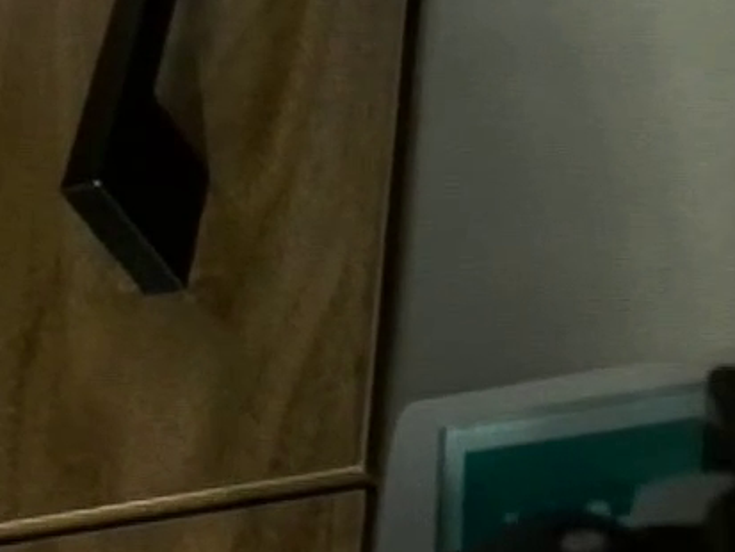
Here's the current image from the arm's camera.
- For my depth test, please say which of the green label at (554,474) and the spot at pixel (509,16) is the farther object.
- The spot at pixel (509,16)
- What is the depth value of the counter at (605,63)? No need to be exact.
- 25 cm
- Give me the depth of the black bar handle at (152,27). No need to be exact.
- 30 cm
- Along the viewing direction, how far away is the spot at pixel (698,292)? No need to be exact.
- 21 cm
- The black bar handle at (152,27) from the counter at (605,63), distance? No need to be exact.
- 10 cm
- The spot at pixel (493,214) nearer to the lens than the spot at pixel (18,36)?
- Yes
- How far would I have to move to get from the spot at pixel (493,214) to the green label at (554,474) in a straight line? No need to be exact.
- 6 cm
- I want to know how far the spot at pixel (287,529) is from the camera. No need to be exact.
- 23 cm
